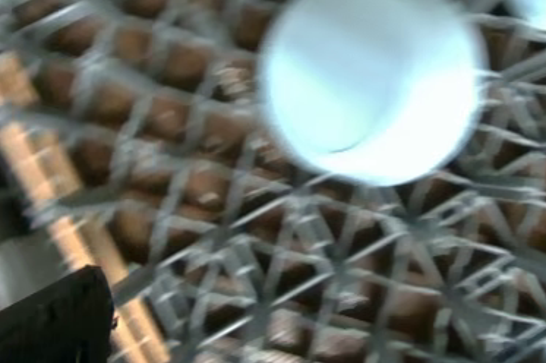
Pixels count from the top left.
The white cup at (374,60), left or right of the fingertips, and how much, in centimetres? right by 1.7 cm
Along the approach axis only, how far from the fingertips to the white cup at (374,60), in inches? around 5.5 in
